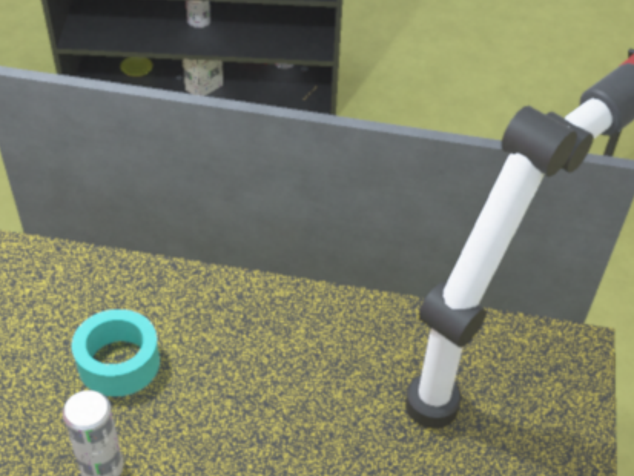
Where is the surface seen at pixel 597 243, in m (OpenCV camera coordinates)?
(0.446, 0.009, 1.531)

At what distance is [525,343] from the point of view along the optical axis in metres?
1.352

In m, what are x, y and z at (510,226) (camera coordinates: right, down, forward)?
(0.212, -0.012, 1.061)

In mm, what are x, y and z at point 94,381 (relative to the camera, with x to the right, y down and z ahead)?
(-289, 186, 1251)

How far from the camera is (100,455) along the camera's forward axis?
112.6cm

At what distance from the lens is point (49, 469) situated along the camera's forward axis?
1190 mm

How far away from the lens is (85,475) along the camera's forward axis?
3.815 ft

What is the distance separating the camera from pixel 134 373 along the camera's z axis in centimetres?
124.7

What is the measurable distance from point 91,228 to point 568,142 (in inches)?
38.31

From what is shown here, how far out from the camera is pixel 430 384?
1.204 meters

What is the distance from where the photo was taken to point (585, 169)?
1432 mm

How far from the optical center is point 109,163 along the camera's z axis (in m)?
1.605

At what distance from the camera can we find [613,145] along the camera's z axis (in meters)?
2.787
